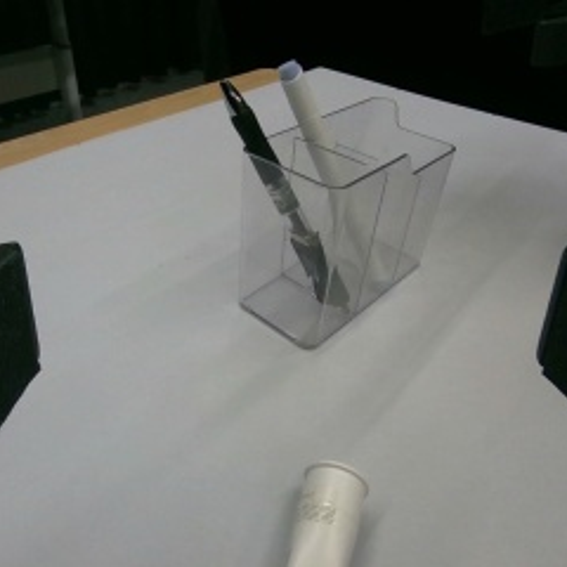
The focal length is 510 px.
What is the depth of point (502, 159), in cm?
50.4
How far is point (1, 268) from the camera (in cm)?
7.3
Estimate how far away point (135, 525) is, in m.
0.208
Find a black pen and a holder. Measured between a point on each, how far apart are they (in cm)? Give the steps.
Black pen: at (303, 239), depth ~ 25.4 cm
Holder: at (367, 183), depth ~ 24.1 cm
Gap in the image plane ~ 3.9 cm
Depth gap = 25.4 - 24.1 = 1.3 cm
Total distance = sqrt(gap in the image plane**2 + depth gap**2) = sqrt(3.9**2 + 1.3**2) = 4.1 cm
